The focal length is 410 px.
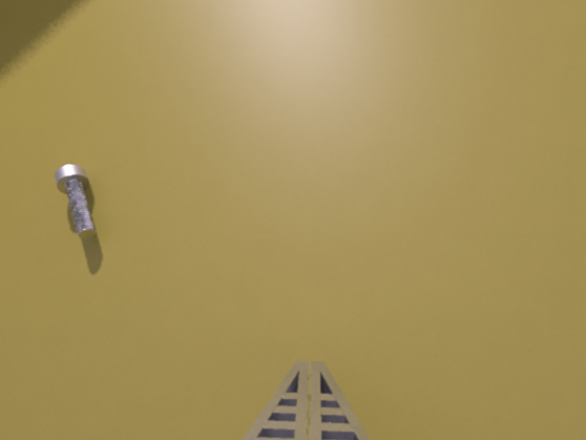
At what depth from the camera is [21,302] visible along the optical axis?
206 mm

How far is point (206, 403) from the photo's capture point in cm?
16.0

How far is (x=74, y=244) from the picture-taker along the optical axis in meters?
0.21

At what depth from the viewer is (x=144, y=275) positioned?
0.19 m

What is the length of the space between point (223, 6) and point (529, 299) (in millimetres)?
233

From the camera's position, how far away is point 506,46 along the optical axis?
0.19m

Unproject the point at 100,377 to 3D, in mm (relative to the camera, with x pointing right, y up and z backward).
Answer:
(-82, -67, -178)

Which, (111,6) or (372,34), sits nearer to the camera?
(372,34)

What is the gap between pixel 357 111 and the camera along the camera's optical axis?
0.20 metres

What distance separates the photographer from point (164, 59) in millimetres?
252

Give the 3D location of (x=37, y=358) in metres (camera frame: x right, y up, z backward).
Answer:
(-0.116, -0.063, -0.191)

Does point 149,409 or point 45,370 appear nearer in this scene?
point 149,409

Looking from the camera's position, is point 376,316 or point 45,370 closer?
point 376,316

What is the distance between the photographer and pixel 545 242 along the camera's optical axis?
0.15 meters

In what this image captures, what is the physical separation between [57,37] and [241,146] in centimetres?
18.8

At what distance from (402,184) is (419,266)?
37 mm

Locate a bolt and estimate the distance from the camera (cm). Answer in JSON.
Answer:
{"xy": [76, 189], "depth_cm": 21.4}

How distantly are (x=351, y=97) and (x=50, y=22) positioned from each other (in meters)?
0.24
